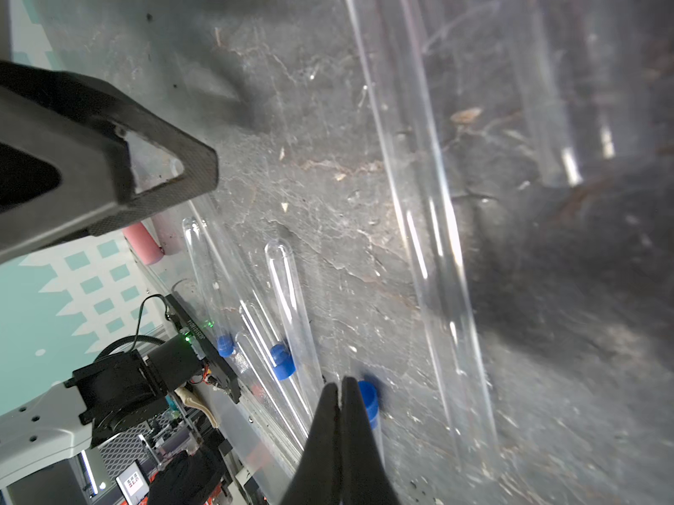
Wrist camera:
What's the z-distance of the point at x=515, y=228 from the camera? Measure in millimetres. 72mm
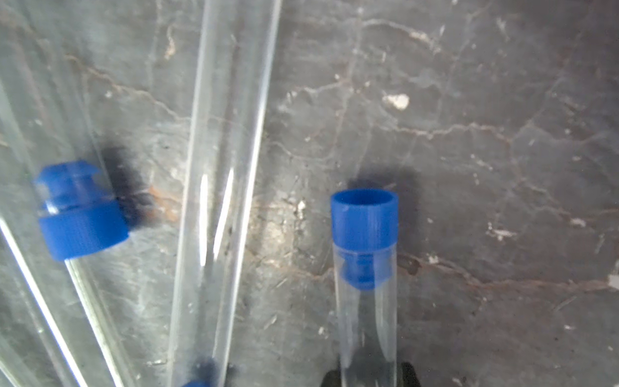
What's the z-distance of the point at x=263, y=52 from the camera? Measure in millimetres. 82mm
